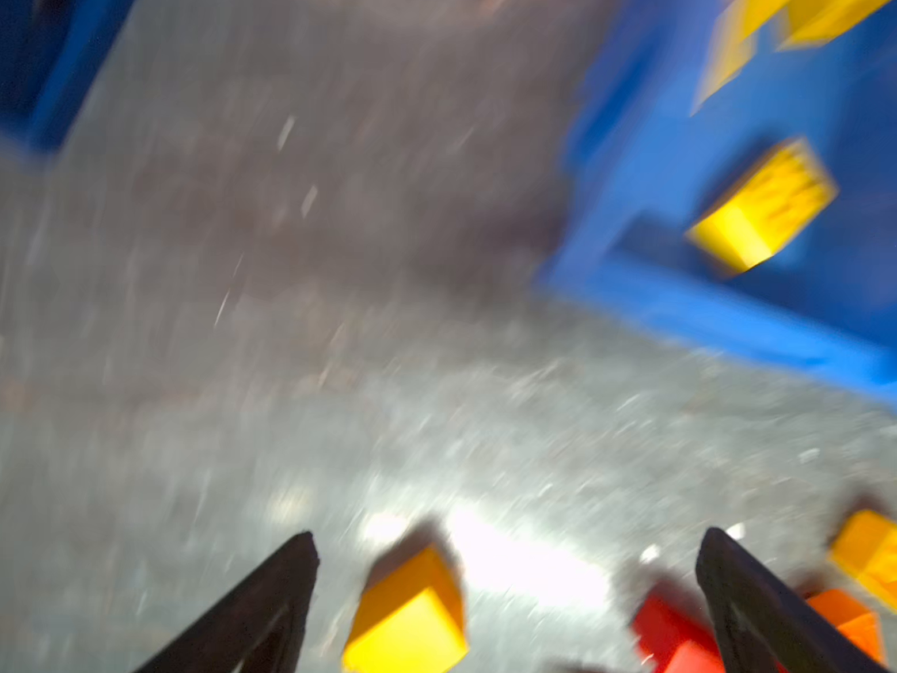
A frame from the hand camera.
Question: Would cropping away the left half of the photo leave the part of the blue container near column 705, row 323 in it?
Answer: Yes

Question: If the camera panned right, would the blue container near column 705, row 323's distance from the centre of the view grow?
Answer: No

